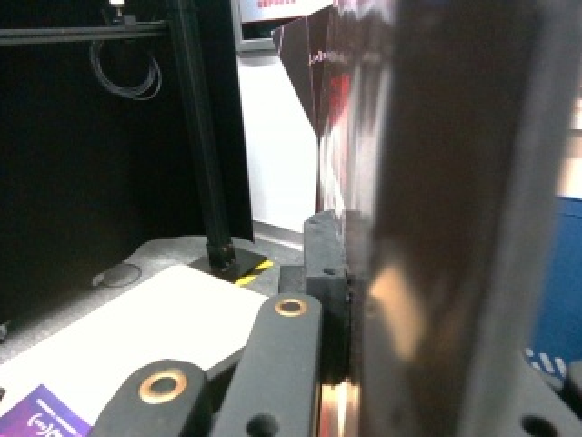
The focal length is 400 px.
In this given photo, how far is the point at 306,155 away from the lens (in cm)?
176.3

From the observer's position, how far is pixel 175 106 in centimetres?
172.0

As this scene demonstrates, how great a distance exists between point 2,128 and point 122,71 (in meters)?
0.45

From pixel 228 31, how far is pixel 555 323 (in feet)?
4.84

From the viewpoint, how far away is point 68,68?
1.40 metres

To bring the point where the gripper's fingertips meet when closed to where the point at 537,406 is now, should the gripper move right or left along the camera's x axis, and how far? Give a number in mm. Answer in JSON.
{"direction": "right", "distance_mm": 19}

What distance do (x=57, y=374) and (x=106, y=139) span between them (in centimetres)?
123.0

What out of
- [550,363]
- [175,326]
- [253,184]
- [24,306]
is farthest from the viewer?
[253,184]

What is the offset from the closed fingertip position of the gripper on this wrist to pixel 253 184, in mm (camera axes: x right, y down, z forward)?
(-202, -179, 1929)

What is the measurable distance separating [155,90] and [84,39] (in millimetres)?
347

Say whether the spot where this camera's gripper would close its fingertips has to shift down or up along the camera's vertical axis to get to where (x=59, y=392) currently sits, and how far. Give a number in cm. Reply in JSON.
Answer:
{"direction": "down", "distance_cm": 21.2}

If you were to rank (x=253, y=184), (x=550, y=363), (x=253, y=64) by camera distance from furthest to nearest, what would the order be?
(x=253, y=184)
(x=253, y=64)
(x=550, y=363)

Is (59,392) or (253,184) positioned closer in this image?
(59,392)

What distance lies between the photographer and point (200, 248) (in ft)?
6.46

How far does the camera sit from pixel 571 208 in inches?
10.23

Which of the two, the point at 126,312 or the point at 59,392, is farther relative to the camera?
the point at 126,312

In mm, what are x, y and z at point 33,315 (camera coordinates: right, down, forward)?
(-1080, 409, 1704)

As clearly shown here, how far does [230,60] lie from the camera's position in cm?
151.4

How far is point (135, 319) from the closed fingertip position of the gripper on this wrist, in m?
0.60

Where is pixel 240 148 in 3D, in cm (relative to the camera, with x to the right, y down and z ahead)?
(-20.5, -29.2, 165.6)

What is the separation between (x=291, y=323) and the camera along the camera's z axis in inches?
2.80

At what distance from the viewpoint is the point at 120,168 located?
1.67 meters

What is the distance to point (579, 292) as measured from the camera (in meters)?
0.28

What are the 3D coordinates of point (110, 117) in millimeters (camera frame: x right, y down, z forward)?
(-702, -394, 1568)

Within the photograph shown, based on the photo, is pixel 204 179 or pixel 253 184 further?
pixel 253 184

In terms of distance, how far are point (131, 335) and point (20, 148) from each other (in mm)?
1078

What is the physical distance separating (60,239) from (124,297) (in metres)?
1.04
